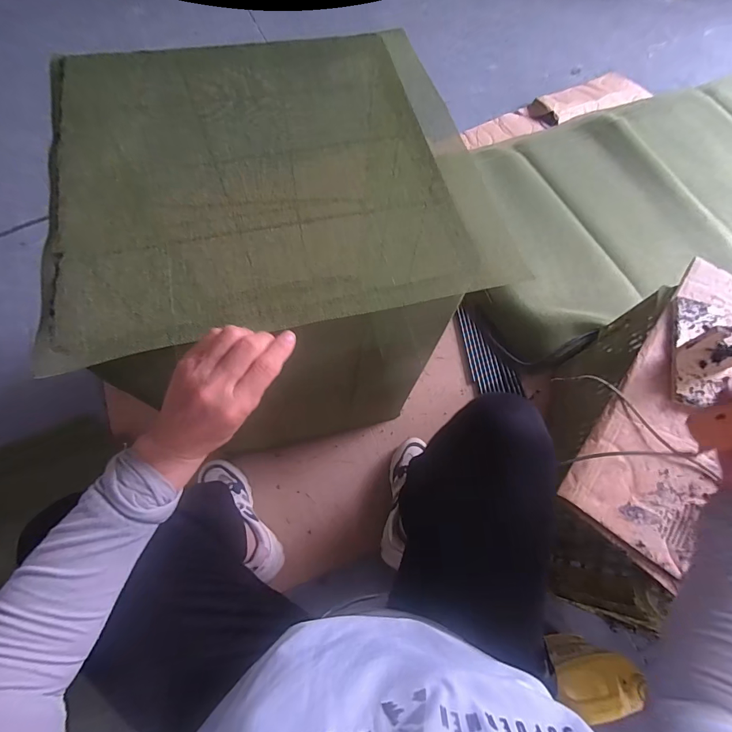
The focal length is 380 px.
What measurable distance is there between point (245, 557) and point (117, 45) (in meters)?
1.722

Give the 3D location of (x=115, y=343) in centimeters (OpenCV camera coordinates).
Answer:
(-21.4, -1.9, 32.6)

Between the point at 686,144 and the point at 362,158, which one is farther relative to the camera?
the point at 686,144

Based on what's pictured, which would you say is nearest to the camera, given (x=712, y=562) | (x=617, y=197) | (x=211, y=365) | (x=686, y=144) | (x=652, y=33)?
(x=211, y=365)

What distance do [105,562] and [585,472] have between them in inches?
22.37

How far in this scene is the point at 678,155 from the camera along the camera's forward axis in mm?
1260

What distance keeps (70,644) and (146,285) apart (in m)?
0.286

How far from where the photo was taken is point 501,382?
0.955 metres

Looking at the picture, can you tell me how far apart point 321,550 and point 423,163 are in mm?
720

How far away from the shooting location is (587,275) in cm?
100.3

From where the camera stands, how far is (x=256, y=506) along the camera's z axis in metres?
0.804

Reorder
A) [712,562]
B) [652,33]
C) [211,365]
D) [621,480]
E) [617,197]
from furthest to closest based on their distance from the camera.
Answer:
[652,33] → [617,197] → [621,480] → [712,562] → [211,365]

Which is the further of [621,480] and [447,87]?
[447,87]

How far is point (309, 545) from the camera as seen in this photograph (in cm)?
78.3

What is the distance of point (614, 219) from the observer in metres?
1.092

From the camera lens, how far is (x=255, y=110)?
0.449 metres

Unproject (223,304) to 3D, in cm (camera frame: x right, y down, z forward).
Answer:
(-13.2, -5.7, 35.2)

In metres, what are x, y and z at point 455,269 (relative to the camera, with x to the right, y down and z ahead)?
(0.088, -0.096, 0.378)

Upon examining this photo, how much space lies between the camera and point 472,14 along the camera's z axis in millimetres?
1508

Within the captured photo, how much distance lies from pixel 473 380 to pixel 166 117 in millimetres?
788

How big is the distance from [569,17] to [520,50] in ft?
1.280

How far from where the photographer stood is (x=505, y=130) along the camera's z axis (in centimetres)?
130.4

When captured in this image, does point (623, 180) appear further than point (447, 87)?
No
